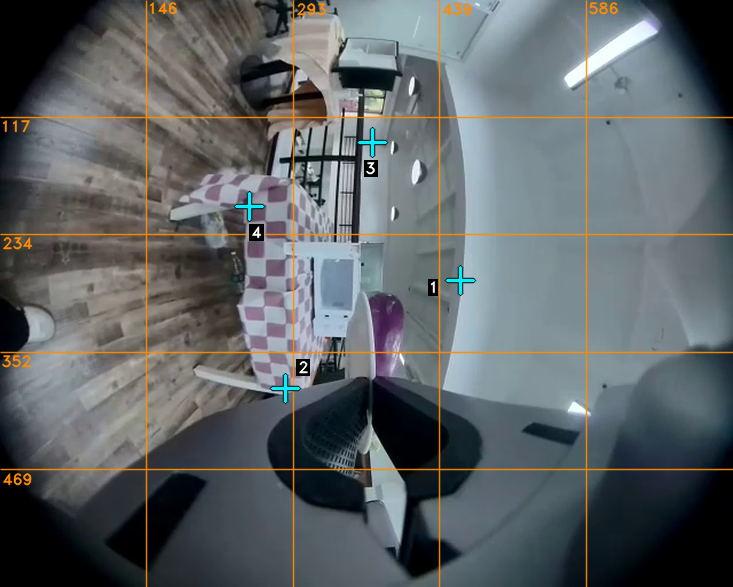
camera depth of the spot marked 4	0.58 m
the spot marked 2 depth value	0.74 m
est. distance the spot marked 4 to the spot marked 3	8.57 m
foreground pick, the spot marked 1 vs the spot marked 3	the spot marked 1
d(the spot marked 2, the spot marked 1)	1.92 m
